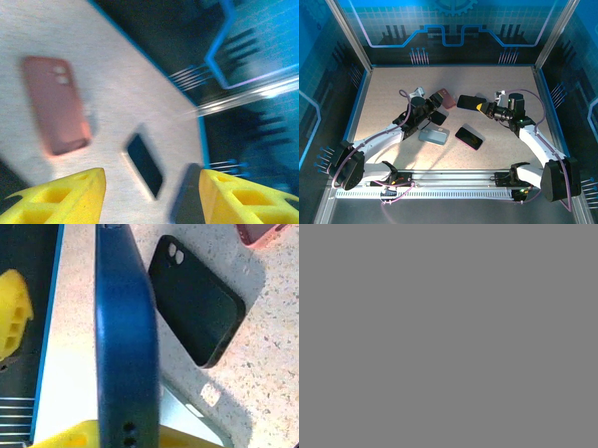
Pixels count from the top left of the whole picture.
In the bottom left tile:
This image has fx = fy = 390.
(1) Camera distance of the dark blue phone located at column 124, row 354, in inches? Reply in plain English.
Solution: Depth: 2.0 inches.
(2) Any idea how far the black case located at column 199, row 302 is from the dark blue phone located at column 124, row 354, in inches? Reply in plain English.
Solution: Around 13.1 inches.
(3) Now find how far point column 13, row 315 is from point column 238, row 323. I need it in inches. Reply in plain English.
Solution: That's roughly 7.1 inches.
(4) Is the gap between the camera and point column 13, row 315 smaller than 20 inches?
Solution: Yes
(5) Give me the range from the camera to the black case located at column 199, row 302. I need it in inches. Reply in plain English.
Solution: Close to 14.8 inches.
(6) For this photo, is point column 292, row 255 or point column 220, row 422 closer to the camera? Reply in plain English.
Solution: Point column 292, row 255 is nearer.
